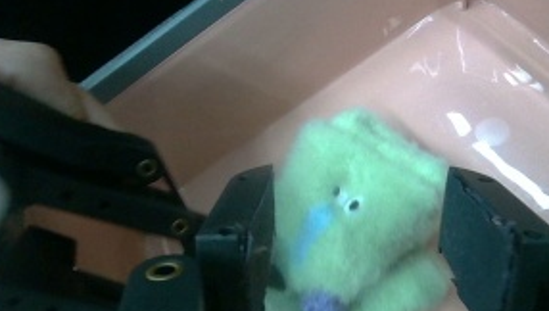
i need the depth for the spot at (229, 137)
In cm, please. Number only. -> 25
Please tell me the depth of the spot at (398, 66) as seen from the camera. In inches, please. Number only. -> 9
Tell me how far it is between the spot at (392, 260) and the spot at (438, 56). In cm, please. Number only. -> 13
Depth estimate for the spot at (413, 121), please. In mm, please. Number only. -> 217
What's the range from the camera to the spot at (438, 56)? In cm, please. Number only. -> 23
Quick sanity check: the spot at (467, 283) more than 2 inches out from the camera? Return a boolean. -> true
